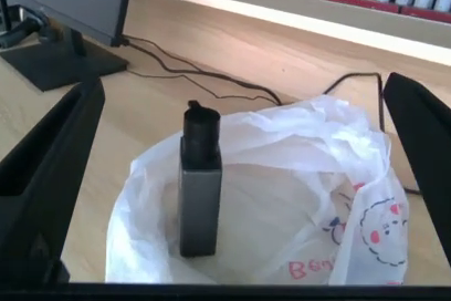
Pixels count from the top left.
To get the handheld barcode scanner over to the dark pump bottle, would it have to go right or left in the image?
right
In this photo, with respect to the white plastic shopping bag @ <353, 169>, does the dark pump bottle appear left or right?
left
The dark pump bottle is staying where it is; to get the handheld barcode scanner there, must it go farther from the camera or closer to it?
closer
Would a robot that picked up the white plastic shopping bag @ <353, 169> and carried it to the handheld barcode scanner need to move it farther from the camera or closer to the camera?
farther
Image question: is the white plastic shopping bag @ <353, 169> up or down from the handheld barcode scanner?
down
Does the dark pump bottle stay within the width that fits between gripper fingers opened to 7 centimeters? Return a boolean.
True
On the screen, to get to the dark pump bottle, which vertical direction does the handheld barcode scanner need to take?
down
